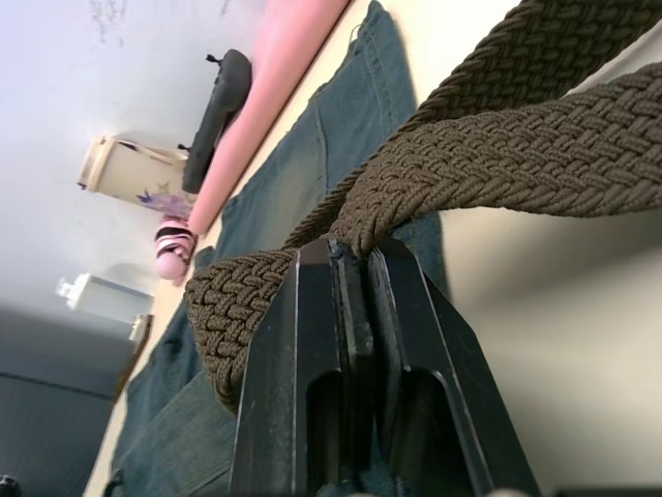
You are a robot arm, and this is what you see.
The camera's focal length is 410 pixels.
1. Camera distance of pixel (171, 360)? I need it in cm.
43.4 centimeters.
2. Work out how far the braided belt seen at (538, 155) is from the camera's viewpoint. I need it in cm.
7.4 centimeters.
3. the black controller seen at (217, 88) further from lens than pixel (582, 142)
Yes.
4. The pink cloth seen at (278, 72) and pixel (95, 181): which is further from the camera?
Pixel (95, 181).
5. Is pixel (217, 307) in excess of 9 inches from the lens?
No.
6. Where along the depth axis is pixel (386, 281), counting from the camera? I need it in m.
0.070 meters.
